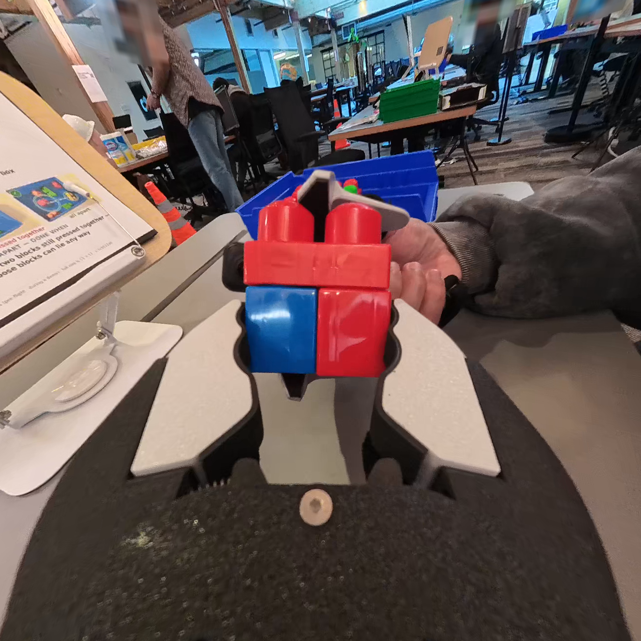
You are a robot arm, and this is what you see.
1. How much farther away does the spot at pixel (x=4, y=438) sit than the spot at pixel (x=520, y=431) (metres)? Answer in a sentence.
The distance from the camera to the spot at pixel (x=4, y=438) exceeds that to the spot at pixel (x=520, y=431) by 0.233 m.
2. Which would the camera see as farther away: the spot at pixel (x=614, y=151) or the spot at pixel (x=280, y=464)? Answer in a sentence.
For the spot at pixel (x=614, y=151) versus the spot at pixel (x=280, y=464), the deeper object is the spot at pixel (x=614, y=151).
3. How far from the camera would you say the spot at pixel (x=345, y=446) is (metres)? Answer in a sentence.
The range from the camera to the spot at pixel (x=345, y=446) is 0.220 m.
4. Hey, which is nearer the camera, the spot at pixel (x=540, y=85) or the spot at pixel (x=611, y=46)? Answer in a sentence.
Of the spot at pixel (x=540, y=85) and the spot at pixel (x=611, y=46), the shallower in depth is the spot at pixel (x=611, y=46).
